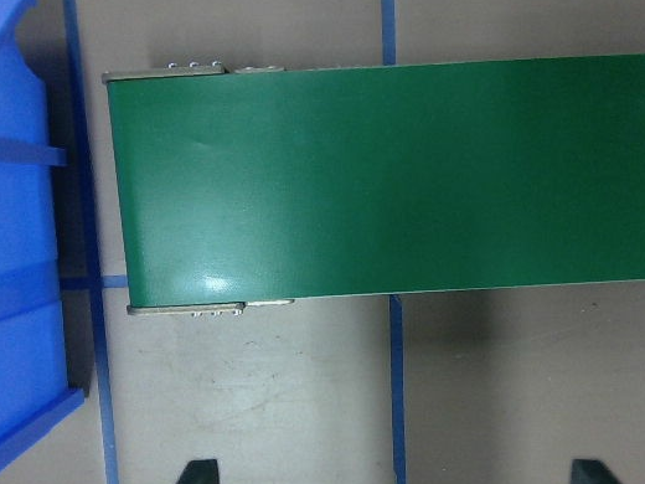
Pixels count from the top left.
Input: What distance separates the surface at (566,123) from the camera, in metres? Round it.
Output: 0.37 metres
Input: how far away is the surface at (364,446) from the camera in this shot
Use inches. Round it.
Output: 19 inches
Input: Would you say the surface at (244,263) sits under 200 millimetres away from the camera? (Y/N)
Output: N
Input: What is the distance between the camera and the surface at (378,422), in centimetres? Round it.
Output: 47 centimetres
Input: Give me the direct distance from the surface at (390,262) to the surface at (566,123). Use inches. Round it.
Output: 6 inches
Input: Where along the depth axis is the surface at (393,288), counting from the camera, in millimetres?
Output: 386 millimetres
